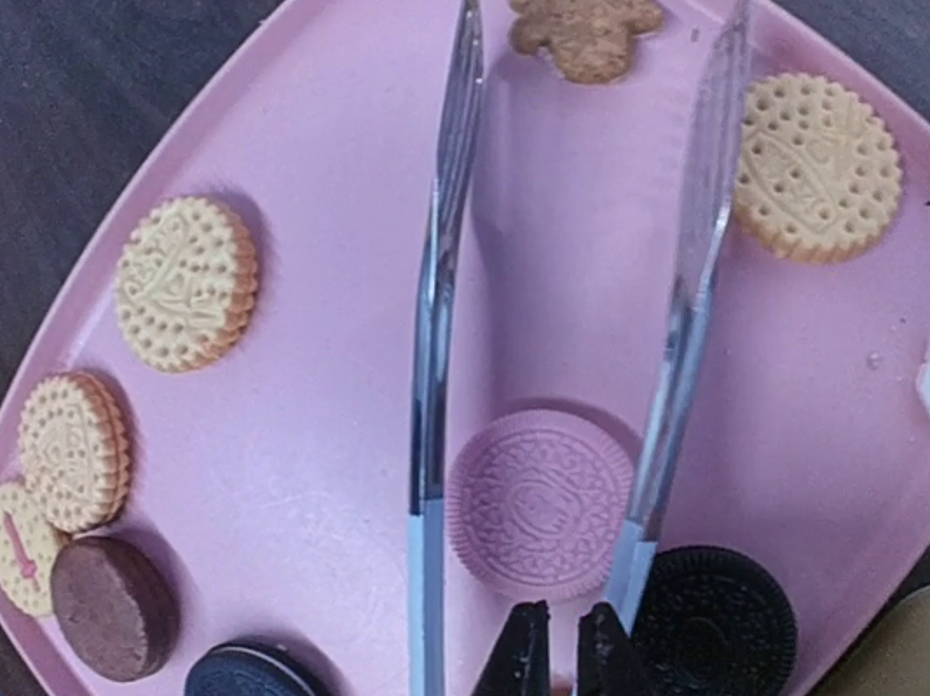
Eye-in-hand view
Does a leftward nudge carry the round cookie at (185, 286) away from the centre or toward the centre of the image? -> Away from the centre.
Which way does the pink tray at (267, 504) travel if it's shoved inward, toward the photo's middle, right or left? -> Right.
